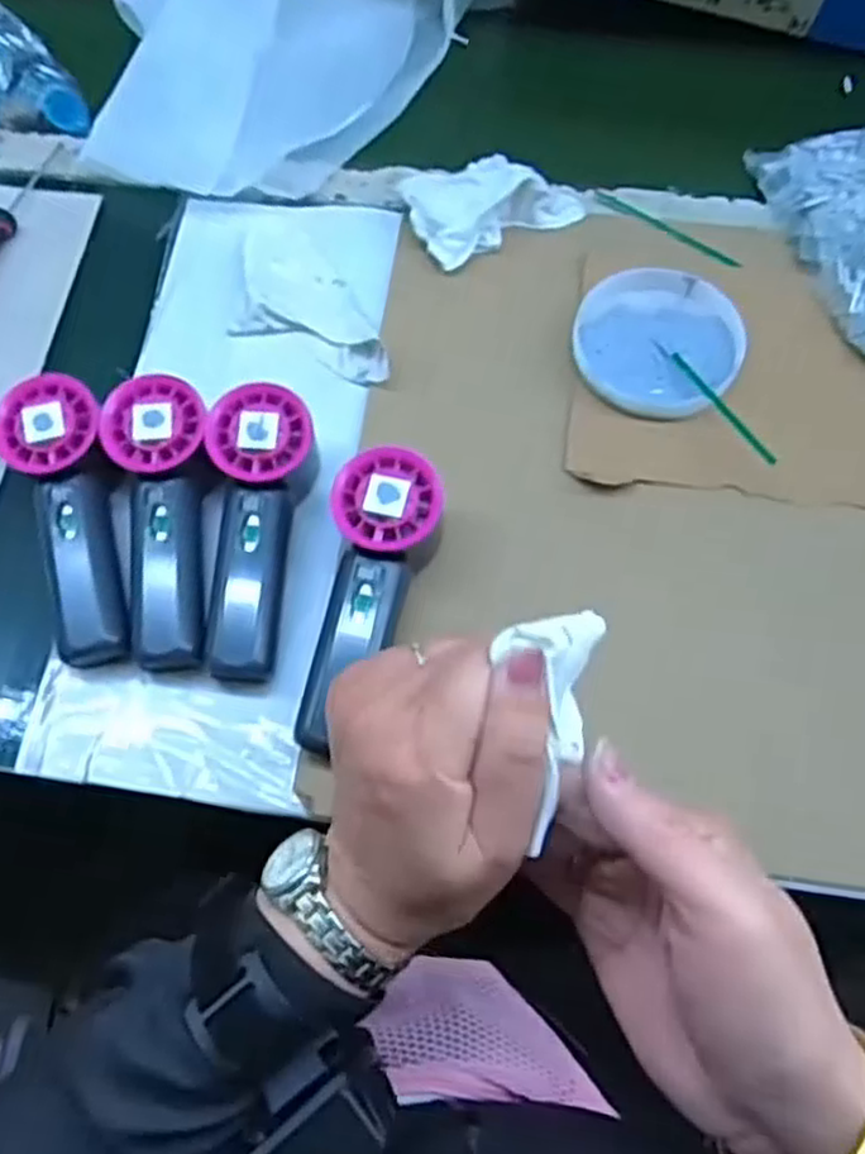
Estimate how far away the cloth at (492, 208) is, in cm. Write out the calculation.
Opposite edges: (428, 254), (583, 194)
Physical span ≈ 10.9 cm
Apparent span = sqrt((583 - 428)^2 + (254 - 194)^2) = 166 px
Focal length ≈ 890 px
Distance = focal length * physical span / apparent span = 890 * 10.9 / 166 = 58.4 cm
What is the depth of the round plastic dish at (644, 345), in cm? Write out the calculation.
Opposite edges: (571, 343), (748, 343)
Physical span ≈ 10.8 cm
Apparent span = 748 - 571 = 177 px
Distance = focal length * physical span / apparent span = 890 * 10.8 / 177 = 54.3 cm
